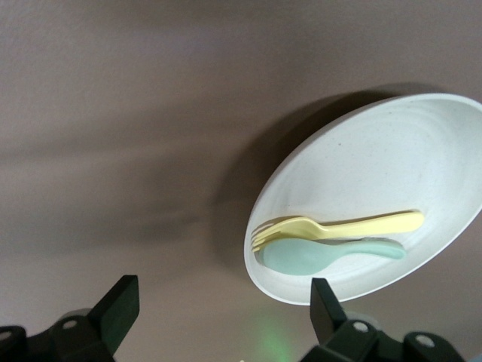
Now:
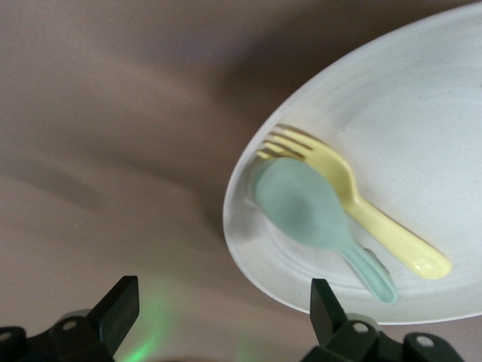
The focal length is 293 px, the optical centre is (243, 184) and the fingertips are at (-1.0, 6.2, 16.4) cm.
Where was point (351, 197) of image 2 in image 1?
[319, 231]
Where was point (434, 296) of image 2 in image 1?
[429, 235]
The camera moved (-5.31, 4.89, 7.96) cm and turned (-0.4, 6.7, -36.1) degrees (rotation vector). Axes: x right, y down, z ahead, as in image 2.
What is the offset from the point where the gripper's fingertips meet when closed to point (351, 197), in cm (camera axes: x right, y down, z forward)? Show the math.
Same point in image 1: (319, 231)
Lens distortion: small
With the camera's turn undone = (319, 231) rotated by (0.4, -6.7, 36.1) degrees = (245, 253)
Disparity in x = 245 − 351 = -106 px
Pixels from centre = 245 − 243 = 2 px
Depth = (focal length × move right − pixels from centre × move ahead) ÷ disparity = (293 × (-5.31) − 2 × 7.96) ÷ (-106) = (-1555.83 − 15.92) ÷ (-106) = -1571.75 ÷ (-106) = 14.8 cm
Right of the camera = (x − centre x) × depth ÷ focal length = (351 − 243) × 14.8 ÷ 293 = 5.5 cm
Down from the camera = (y − centre y) × depth ÷ focal length = (197 − 184) × 14.8 ÷ 293 = 0.7 cm
From the fingertips = (right, down, depth) − fingertips = (5.5, 0.7, 14.8) − (-1.0, 6.2, 16.4) = (6.5, -5.5, -1.6) cm
Between the fingers? no
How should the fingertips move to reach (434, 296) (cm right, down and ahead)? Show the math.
Same point in image 1: (429, 235)
Lens distortion: small
With the camera's turn undone = (429, 235) rotated by (0.4, -6.7, 36.1) degrees = (326, 314)
Disparity in x = 326 − 434 = -108 px
Pixels from centre = 326 − 243 = 83 px
Depth = (focal length × move right − pixels from centre × move ahead) ÷ disparity = (293 × (-5.31) − 83 × 7.96) ÷ (-108) = (-1555.83 − 660.68) ÷ (-108) = -2216.51 ÷ (-108) = 20.5 cm
Right of the camera ≈ 13.5 cm
Down from the camera ≈ 8.0 cm
From the fingertips = (right, down, depth) − fingertips = (13.5, 8.0, 20.5) − (-1.0, 6.2, 16.4) = (14.5, 1.8, 4.1) cm
Between the fingers? no
